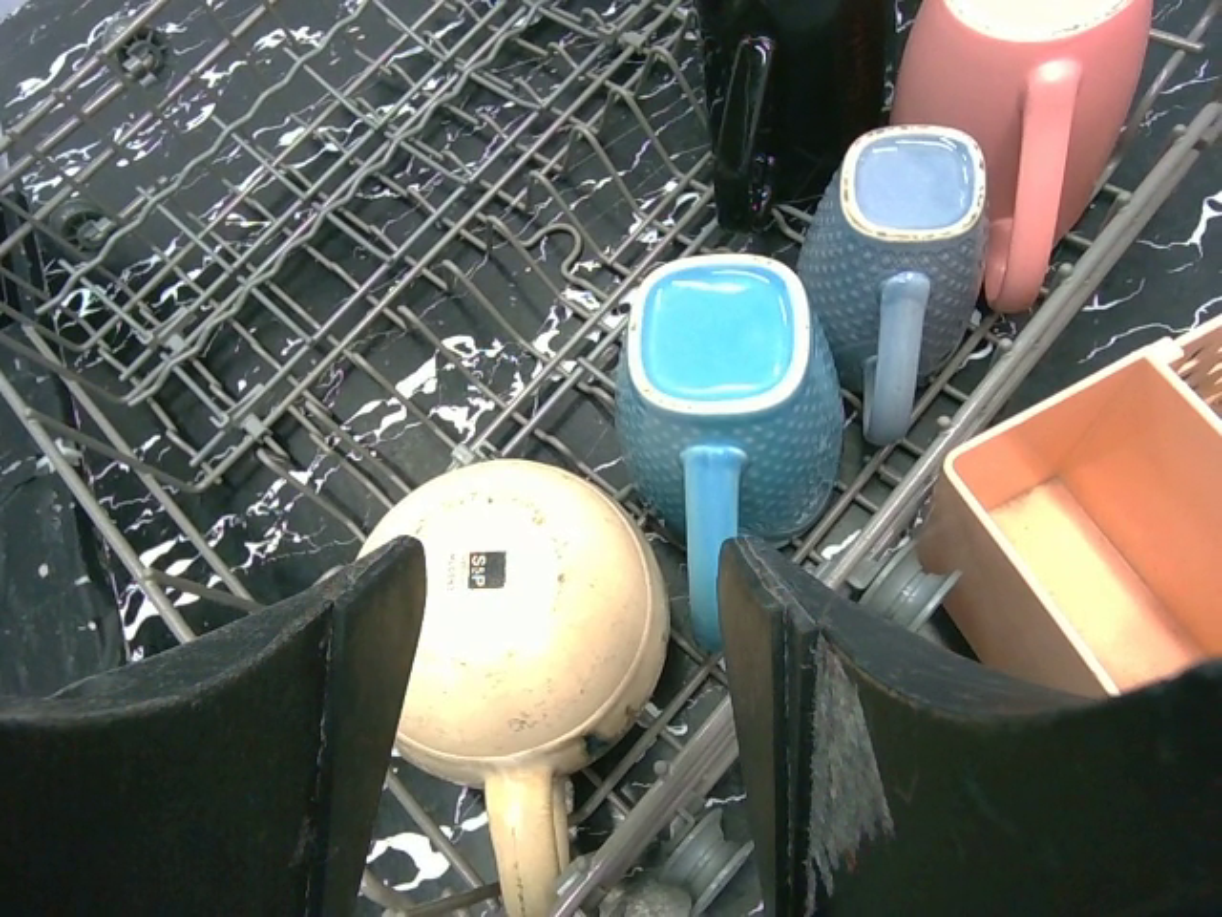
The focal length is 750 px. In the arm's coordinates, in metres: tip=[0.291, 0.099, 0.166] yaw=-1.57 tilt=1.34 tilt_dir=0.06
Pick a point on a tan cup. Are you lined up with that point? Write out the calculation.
Tan cup: pixel (541, 654)
Going straight down, the gripper lands at: (643, 632)
Offset right in the image ≈ -0.024 m
Offset up in the image ≈ -0.008 m
Image right, in the arm's axes = (cos(yaw), sin(yaw)) = (cos(-1.57), sin(-1.57)) = (0.001, -1.000)
Image up, in the arm's axes = (-sin(yaw), cos(yaw)) = (1.000, 0.001)
Move = offset right × image right + offset up × image up = -0.024 × (0.001, -1.000) + (-0.008) × (1.000, 0.001) = (-0.008, 0.024) m
Goal = tip + move = (0.291, 0.099) + (-0.008, 0.024) = (0.283, 0.123) m
Length of the move = √((-0.008)² + 0.024²) = 0.025 m
Lined up (within 0.02 m)? 0.025 ≥ 0.02, so no
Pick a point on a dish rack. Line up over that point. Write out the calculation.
Dish rack: pixel (325, 247)
Going straight down, the gripper lands at: (643, 632)
Offset right in the image ≈ -0.188 m
Offset up in the image ≈ 0.244 m
Image right, in the arm's axes = (cos(yaw), sin(yaw)) = (cos(-1.57), sin(-1.57)) = (0.001, -1.000)
Image up, in the arm's axes = (-sin(yaw), cos(yaw)) = (1.000, 0.001)
Move = offset right × image right + offset up × image up = -0.188 × (0.001, -1.000) + 0.244 × (1.000, 0.001) = (0.244, 0.188) m
Goal = tip + move = (0.291, 0.099) + (0.244, 0.188) = (0.535, 0.287) m
Length of the move = √(0.244² + 0.188²) = 0.308 m
Lined up before the move (within 0.02 m)? 0.308 ≥ 0.02, so no
